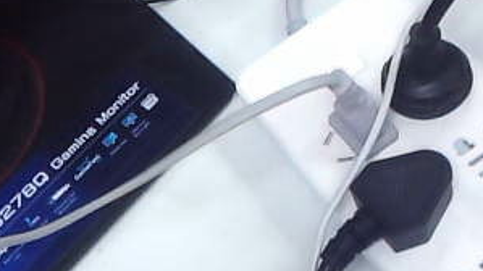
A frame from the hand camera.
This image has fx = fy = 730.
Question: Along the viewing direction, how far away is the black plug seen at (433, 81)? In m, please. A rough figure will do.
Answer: about 0.31 metres

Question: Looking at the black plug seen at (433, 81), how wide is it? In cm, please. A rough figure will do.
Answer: about 3 centimetres

